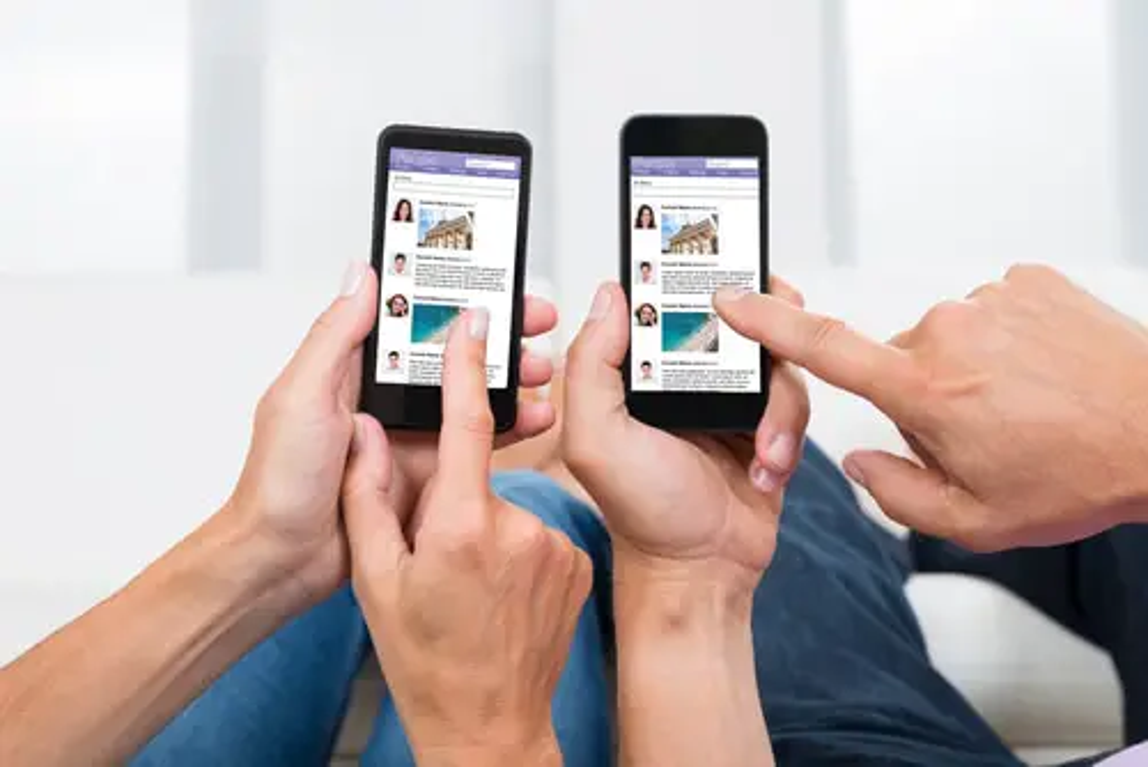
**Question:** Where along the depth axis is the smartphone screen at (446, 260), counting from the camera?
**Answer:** 30.8 inches

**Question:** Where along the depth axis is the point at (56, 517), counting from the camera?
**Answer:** 41.7 inches

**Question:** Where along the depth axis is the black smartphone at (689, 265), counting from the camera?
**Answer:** 31.3 inches

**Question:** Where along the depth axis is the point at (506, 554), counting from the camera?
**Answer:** 28.3 inches

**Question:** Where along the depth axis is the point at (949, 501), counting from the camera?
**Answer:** 28.7 inches

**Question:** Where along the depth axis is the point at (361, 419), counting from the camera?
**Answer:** 30.1 inches

